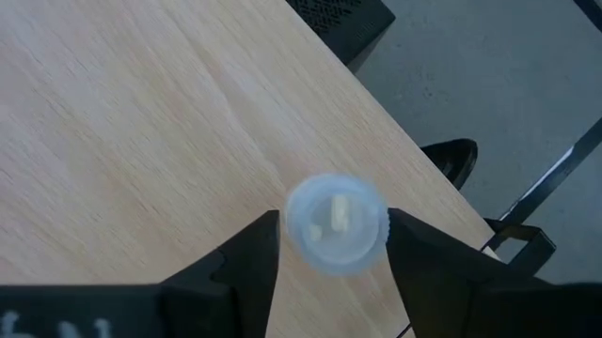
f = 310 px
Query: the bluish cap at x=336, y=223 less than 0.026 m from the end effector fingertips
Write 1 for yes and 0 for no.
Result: 1
